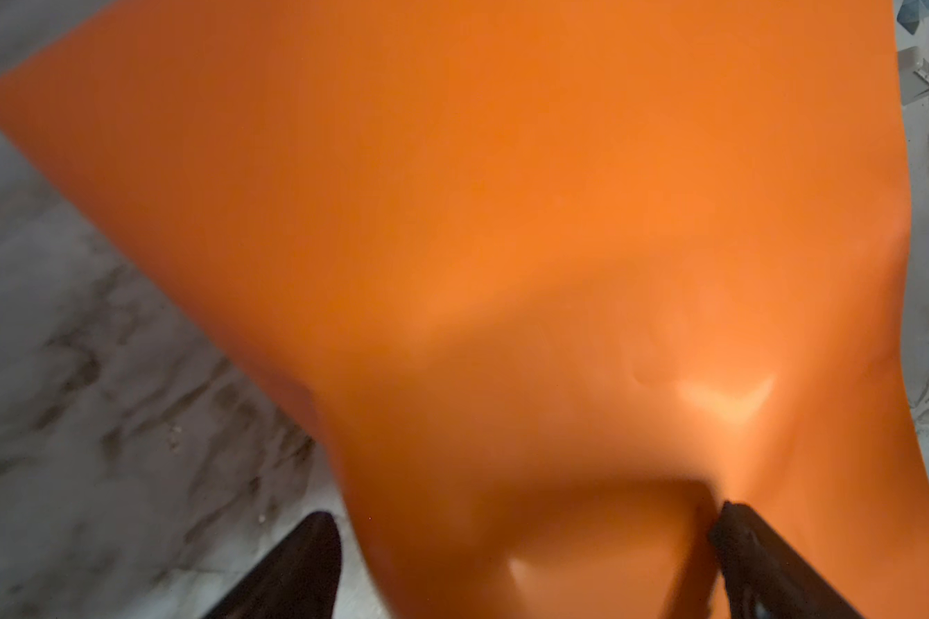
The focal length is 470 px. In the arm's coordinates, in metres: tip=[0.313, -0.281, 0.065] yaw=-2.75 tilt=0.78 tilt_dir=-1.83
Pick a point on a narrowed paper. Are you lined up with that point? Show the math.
Narrowed paper: at (520, 159)
Going straight down, the gripper lands at: (530, 532)
Error right in the picture: about -0.016 m
Error up in the picture: about 0.063 m
Picture right, in the arm's axes = (cos(yaw), sin(yaw)) = (cos(-2.75), sin(-2.75)) = (-0.924, -0.382)
Picture up, in the arm's axes = (-sin(yaw), cos(yaw)) = (0.382, -0.924)
Move = error right * picture right + error up * picture up = -0.016 * (-0.924, -0.382) + 0.063 * (0.382, -0.924) = (0.039, -0.052) m
Goal = tip + move = (0.313, -0.281) + (0.039, -0.052) = (0.352, -0.333) m
Length of the move = sqrt(0.039^2 + (-0.052)^2) = 0.065 m
Lined up (within 0.02 m)? 0.065 >= 0.02, so no
